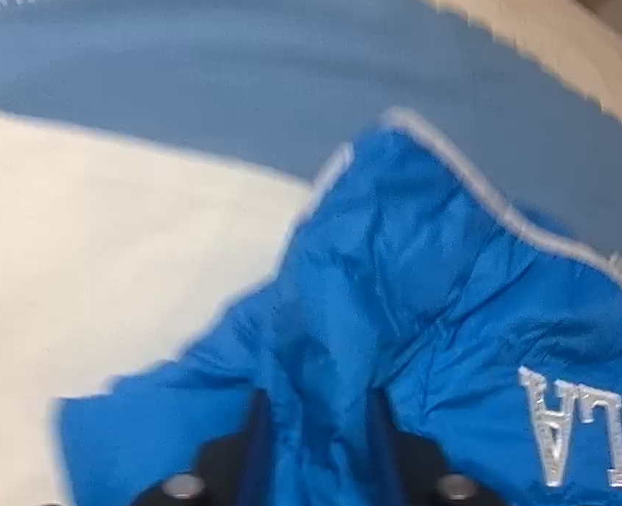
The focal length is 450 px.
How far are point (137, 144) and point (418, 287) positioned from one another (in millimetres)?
146

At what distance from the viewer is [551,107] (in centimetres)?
38.1

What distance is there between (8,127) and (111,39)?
0.286ft

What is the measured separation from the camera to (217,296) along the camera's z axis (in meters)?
0.182

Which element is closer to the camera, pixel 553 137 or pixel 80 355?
pixel 80 355

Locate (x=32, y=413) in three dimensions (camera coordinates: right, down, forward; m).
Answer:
(-0.105, 0.057, 0.136)

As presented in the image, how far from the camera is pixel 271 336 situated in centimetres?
14.2

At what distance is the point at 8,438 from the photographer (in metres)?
0.128

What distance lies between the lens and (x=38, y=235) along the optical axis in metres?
0.167

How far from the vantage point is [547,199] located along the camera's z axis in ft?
0.976

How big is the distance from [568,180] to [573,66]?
28.1 centimetres

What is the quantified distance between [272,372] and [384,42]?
0.928ft

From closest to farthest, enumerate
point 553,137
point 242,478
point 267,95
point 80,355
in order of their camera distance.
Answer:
point 242,478
point 80,355
point 267,95
point 553,137

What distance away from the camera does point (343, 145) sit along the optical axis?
245mm

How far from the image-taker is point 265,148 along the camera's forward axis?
226 millimetres

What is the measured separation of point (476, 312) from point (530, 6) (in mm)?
616

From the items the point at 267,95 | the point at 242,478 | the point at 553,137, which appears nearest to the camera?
the point at 242,478

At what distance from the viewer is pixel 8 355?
143 millimetres

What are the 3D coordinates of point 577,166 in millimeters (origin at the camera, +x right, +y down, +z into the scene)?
(235, -83, 344)

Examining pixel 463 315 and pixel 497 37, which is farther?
pixel 497 37

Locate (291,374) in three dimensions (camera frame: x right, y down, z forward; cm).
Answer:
(-0.6, 3.8, 13.6)

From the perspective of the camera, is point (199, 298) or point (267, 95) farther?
point (267, 95)
